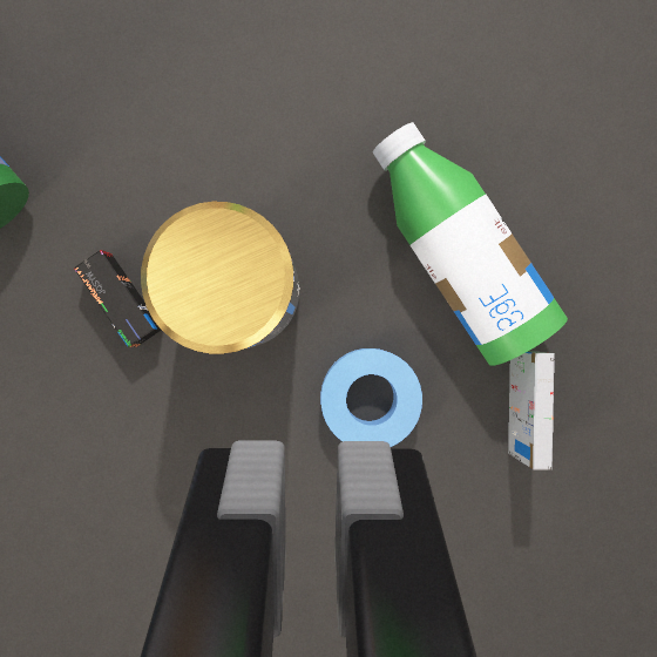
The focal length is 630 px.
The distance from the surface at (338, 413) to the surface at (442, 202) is 14.2 cm.
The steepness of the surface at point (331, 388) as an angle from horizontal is 0°.
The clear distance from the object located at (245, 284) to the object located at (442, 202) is 6.8 cm.
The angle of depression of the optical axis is 89°.
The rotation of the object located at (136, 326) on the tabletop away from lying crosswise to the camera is 56°.
